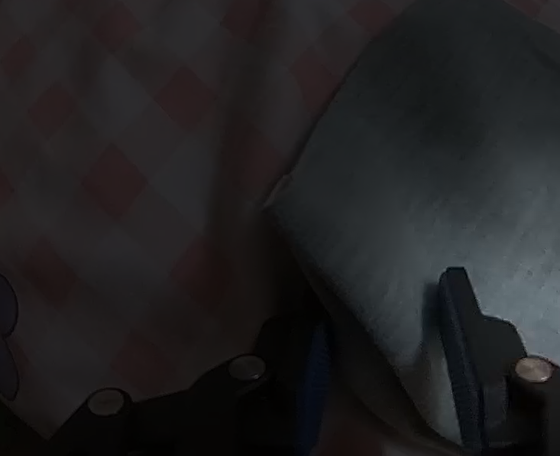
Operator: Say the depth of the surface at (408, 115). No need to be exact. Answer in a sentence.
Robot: The range from the camera to the surface at (408, 115) is 0.13 meters.
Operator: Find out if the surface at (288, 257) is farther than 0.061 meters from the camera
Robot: yes
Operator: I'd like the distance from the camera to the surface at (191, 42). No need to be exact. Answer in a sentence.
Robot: From the lens, the surface at (191, 42) is about 0.14 meters away.
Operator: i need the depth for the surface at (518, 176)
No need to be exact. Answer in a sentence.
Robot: From the viewpoint of this photo, the surface at (518, 176) is 0.13 meters away.
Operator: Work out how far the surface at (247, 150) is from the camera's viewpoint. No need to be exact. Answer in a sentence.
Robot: Looking through the camera, the surface at (247, 150) is about 0.13 meters away.
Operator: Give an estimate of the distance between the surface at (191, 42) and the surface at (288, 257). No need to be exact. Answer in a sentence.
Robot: A straight line from the surface at (191, 42) to the surface at (288, 257) would be 0.08 meters long.
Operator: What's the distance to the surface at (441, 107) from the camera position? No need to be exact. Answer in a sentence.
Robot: The surface at (441, 107) has a depth from the camera of 0.13 meters.
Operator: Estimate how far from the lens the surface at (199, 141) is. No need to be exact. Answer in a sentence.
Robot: The surface at (199, 141) appears at a camera distance of 0.14 meters.
